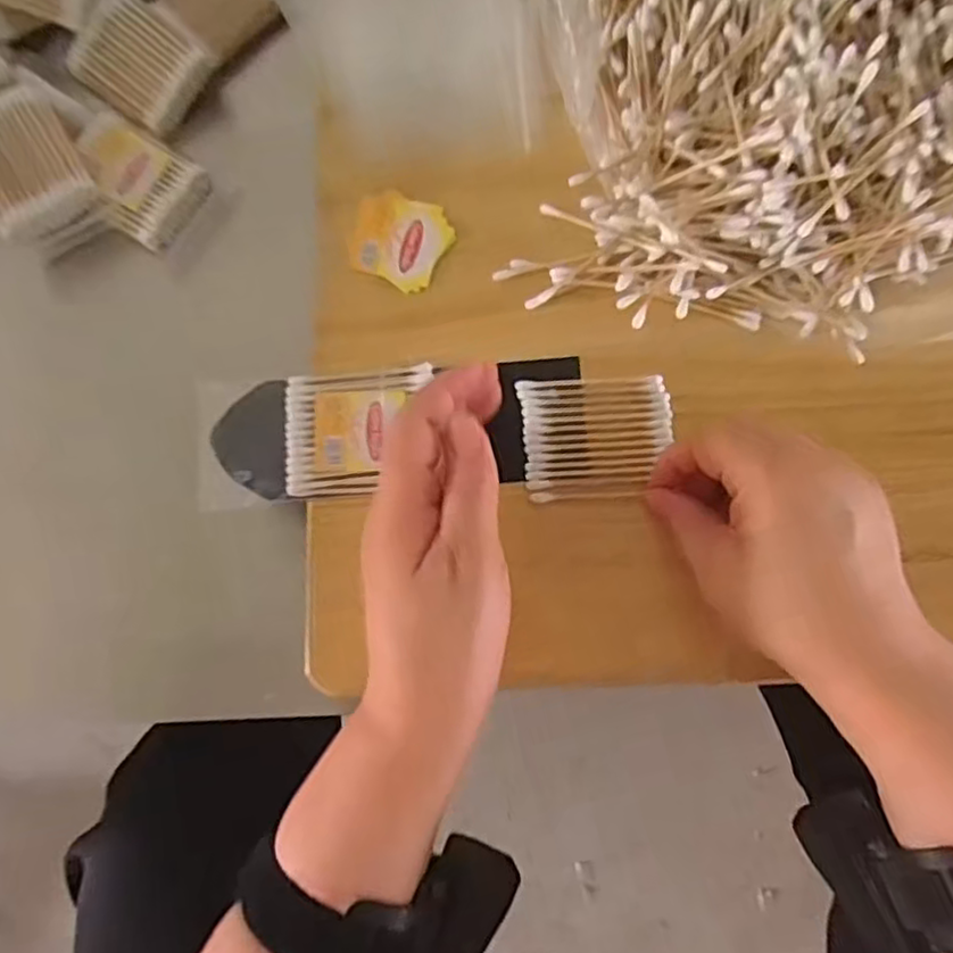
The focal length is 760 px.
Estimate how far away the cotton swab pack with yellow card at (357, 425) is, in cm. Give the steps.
Opposite edges: (286, 381), (431, 380)
Real size: about 7.0 cm
Apparent size = sqrt((431 - 286)^2 + (381 - 380)^2) = 145 px
Distance from the camera = focal length * real size / apparent size = 760 * 7.0 / 145 = 36.7 cm
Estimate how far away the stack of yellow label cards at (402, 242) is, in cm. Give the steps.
Opposite edges: (359, 204), (449, 249)
Real size: about 5.2 cm
Apparent size = sqrt((449 - 359)^2 + (249 - 204)^2) = 101 px
Distance from the camera = focal length * real size / apparent size = 760 * 5.2 / 101 = 39.1 cm
